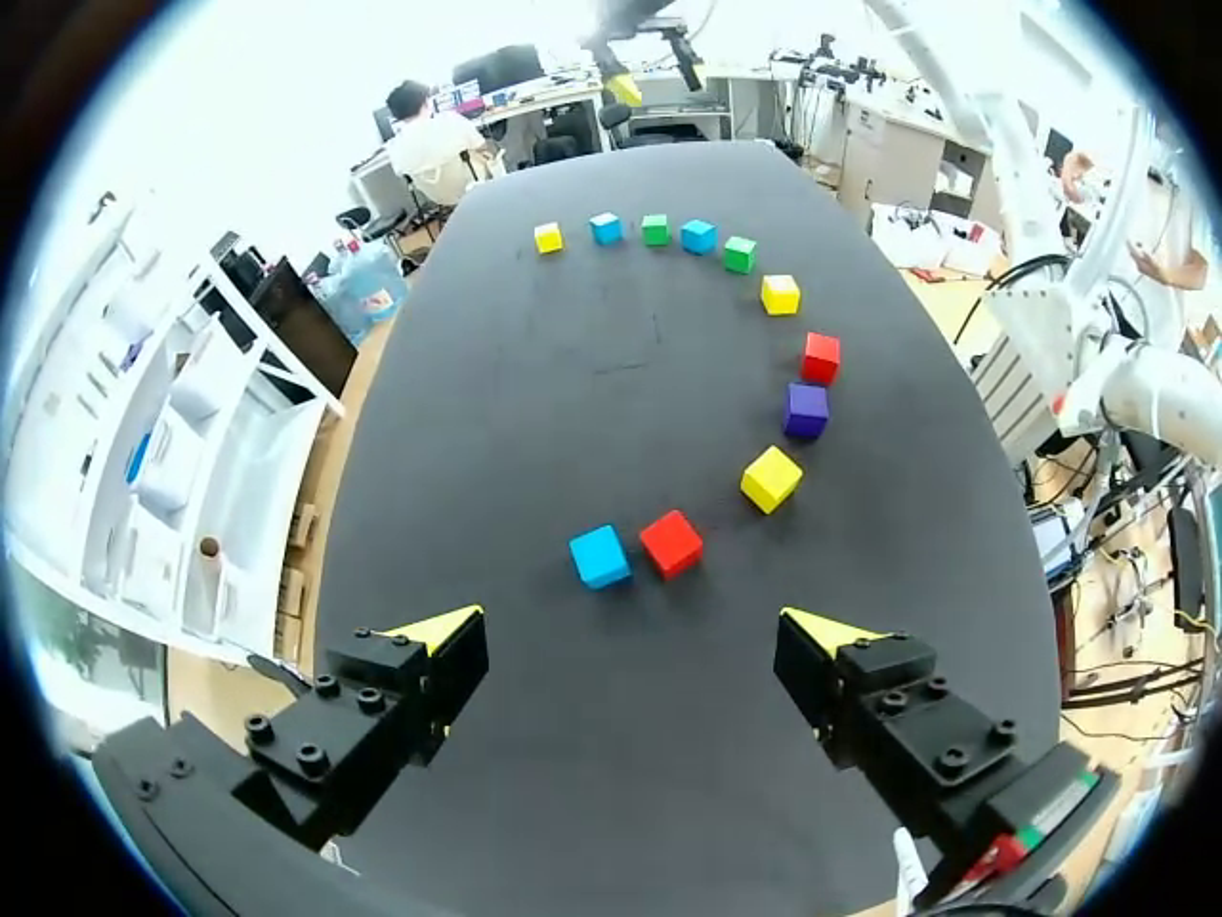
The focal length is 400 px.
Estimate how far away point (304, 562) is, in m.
1.16
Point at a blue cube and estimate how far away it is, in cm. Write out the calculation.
Pixel: (598, 556)
Endpoints: (575, 568), (623, 549)
Size in the image = sqrt((623 - 575)^2 + (568 - 549)^2) = 52 px
Real size ≈ 3.3 cm
Depth = focal length * real size / size in the image = 400 * 3.3 / 52 = 25.4 cm
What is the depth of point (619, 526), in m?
0.29
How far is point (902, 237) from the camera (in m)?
1.38
